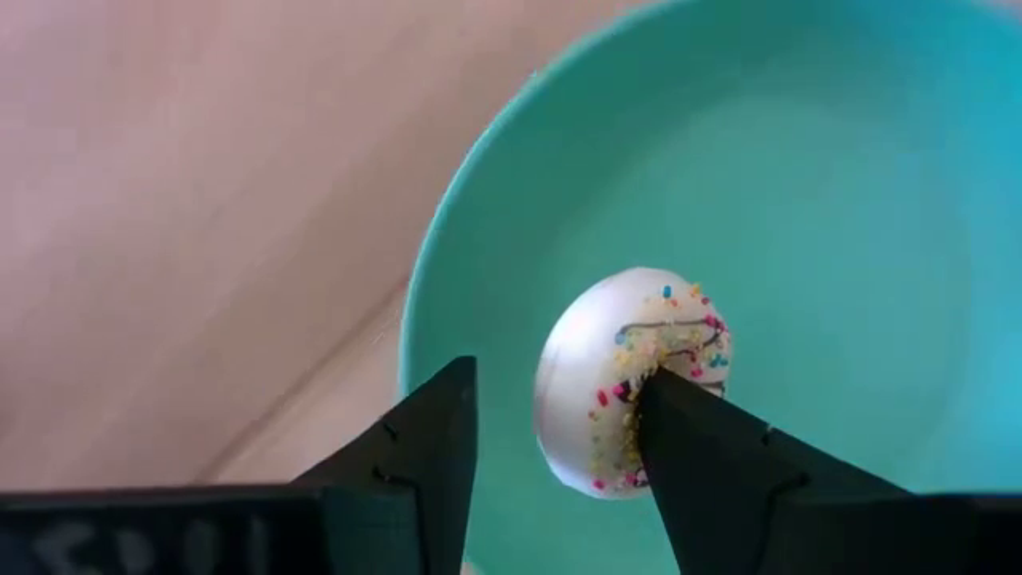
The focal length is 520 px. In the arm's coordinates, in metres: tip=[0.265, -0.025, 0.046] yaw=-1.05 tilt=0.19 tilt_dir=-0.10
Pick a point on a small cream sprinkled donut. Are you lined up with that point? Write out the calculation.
Small cream sprinkled donut: at (644, 325)
Spot straight below the gripper: (563, 381)
Error right in the image ≈ 0.013 m
Error up in the image ≈ 0.015 m
Image right, in the arm's axes = (cos(yaw), sin(yaw)) = (cos(-1.05), sin(-1.05)) = (0.498, -0.867)
Image up, in the arm's axes = (-sin(yaw), cos(yaw)) = (0.867, 0.498)
Move = error right × image right + error up × image up = 0.013 × (0.498, -0.867) + 0.015 × (0.867, 0.498) = (0.019, -0.004) m
New position = tip + move = (0.265, -0.025) + (0.019, -0.004) = (0.284, -0.029) m
Length of the move = √(0.019² + (-0.004)²) = 0.019 m
Lined up (within 0.02 m)? 0.019 < 0.02, so yes
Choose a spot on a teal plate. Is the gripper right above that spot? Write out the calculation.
Teal plate: at (764, 146)
Spot straight below the gripper: (563, 381)
Error right in the image ≈ 0.060 m
Error up in the image ≈ 0.052 m
Image right, in the arm's axes = (cos(yaw), sin(yaw)) = (cos(-1.05), sin(-1.05)) = (0.498, -0.867)
Image up, in the arm's axes = (-sin(yaw), cos(yaw)) = (0.867, 0.498)
Move = error right × image right + error up × image up = 0.060 × (0.498, -0.867) + 0.052 × (0.867, 0.498) = (0.075, -0.026) m
New position = tip + move = (0.265, -0.025) + (0.075, -0.026) = (0.340, -0.051) m
Length of the move = √(0.075² + (-0.026)²) = 0.079 m
Lined up (within 0.02 m)? 0.079 ≥ 0.02, so no
